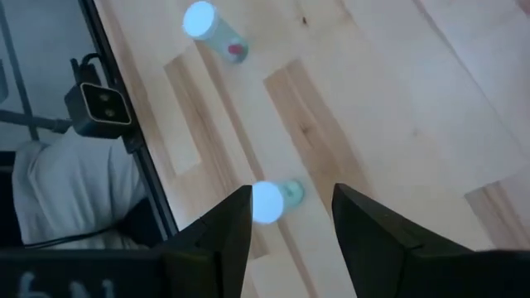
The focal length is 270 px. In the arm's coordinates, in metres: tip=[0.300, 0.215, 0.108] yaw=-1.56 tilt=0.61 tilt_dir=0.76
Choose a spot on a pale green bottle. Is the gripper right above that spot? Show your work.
Pale green bottle: pixel (269, 201)
Spot straight below the gripper: (341, 183)
Error right in the image ≈ -0.033 m
Error up in the image ≈ -0.009 m
Image right, in the arm's axes = (cos(yaw), sin(yaw)) = (cos(-1.56), sin(-1.56)) = (0.011, -1.000)
Image up, in the arm's axes = (-sin(yaw), cos(yaw)) = (1.000, 0.011)
Move = error right × image right + error up × image up = -0.033 × (0.011, -1.000) + (-0.009) × (1.000, 0.011) = (-0.009, 0.033) m
Target = tip + move = (0.300, 0.215) + (-0.009, 0.033) = (0.291, 0.248) m
Length of the move = √((-0.009)² + 0.033²) = 0.034 m
Lined up (within 0.02 m)? 0.034 ≥ 0.02, so no
